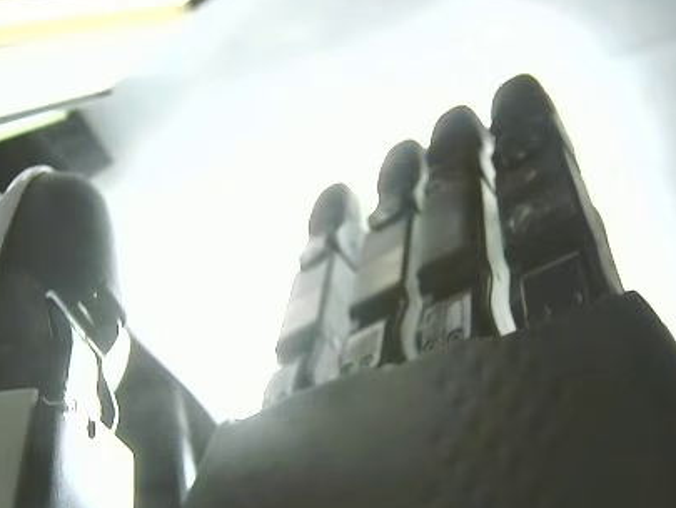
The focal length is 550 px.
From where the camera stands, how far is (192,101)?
545 mm

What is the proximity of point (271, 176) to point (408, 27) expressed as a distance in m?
0.192

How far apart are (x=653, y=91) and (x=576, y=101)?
0.049m

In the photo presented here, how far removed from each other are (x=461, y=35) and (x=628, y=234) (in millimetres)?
202

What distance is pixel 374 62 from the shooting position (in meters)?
0.457

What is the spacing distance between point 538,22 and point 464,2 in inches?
2.10

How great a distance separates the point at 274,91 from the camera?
50.5 centimetres

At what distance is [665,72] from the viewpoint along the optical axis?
38.4 cm

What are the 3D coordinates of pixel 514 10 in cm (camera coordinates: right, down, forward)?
(12.3, -16.8, 40.1)

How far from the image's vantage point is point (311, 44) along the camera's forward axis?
0.472 meters

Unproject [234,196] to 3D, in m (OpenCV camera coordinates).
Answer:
(-0.109, -0.060, 0.581)

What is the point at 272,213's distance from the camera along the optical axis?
0.573 metres

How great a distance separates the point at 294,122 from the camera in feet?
1.681

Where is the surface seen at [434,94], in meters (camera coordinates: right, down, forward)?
(0.076, -0.126, 0.451)

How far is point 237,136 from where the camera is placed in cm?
54.5

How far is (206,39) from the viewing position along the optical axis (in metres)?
0.508
